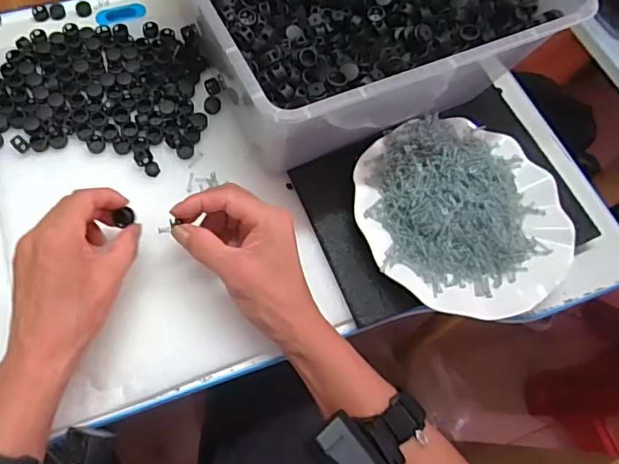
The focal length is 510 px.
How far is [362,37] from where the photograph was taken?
19.66 inches

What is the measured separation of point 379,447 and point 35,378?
0.230 meters

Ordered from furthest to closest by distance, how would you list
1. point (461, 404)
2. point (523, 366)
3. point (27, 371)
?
point (523, 366), point (461, 404), point (27, 371)

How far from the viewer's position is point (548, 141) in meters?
0.555

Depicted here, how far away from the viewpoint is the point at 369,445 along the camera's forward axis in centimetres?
36.8

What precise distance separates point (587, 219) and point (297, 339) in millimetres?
314

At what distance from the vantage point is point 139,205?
0.462 m

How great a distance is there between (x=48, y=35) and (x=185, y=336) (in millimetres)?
342

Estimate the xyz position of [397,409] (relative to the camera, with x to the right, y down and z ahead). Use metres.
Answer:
(0.058, 0.120, 0.390)

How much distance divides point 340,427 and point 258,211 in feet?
0.510

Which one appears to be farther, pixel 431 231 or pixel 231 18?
pixel 431 231

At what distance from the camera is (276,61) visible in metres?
0.404

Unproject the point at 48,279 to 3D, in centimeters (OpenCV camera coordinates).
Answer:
(-17.6, 3.2, 33.0)

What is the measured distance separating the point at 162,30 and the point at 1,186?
0.232 m

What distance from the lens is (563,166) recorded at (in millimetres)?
544

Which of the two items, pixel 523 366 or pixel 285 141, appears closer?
pixel 285 141

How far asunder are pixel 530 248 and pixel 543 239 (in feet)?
0.051

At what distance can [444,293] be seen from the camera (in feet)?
1.496

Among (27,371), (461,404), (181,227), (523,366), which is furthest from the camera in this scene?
(523,366)

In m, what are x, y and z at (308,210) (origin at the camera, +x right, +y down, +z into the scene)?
(-0.003, -0.022, 0.486)

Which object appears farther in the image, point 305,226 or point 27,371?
point 305,226

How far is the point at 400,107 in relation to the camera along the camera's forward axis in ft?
1.609

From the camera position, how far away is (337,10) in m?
0.516
